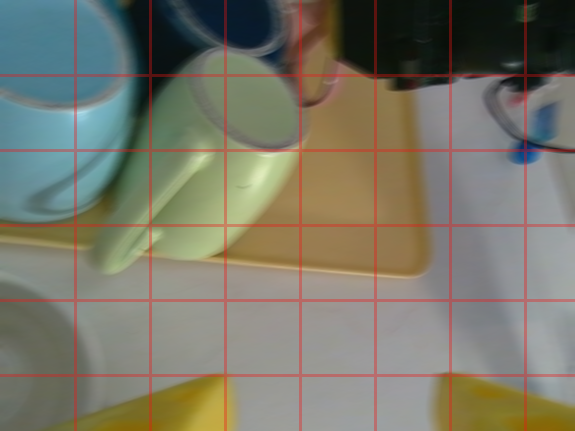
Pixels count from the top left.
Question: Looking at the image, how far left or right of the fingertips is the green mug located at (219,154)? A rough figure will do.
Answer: Left 0.05 metres

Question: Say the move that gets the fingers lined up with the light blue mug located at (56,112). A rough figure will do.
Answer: Left 0.10 metres / up 0.05 metres

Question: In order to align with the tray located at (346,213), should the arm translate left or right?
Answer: Right

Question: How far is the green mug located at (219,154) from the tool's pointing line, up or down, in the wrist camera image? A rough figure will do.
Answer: Up 0.03 metres

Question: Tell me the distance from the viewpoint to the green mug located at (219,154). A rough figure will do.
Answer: 0.17 metres

